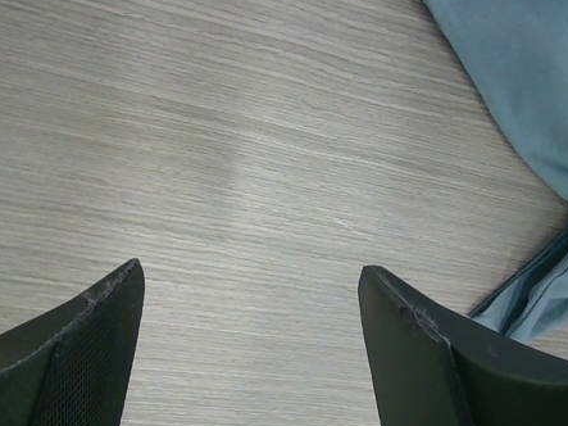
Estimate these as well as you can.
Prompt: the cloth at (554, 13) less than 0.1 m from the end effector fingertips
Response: no

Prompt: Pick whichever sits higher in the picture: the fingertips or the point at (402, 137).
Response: the point at (402, 137)

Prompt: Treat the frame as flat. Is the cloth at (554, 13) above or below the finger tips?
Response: above

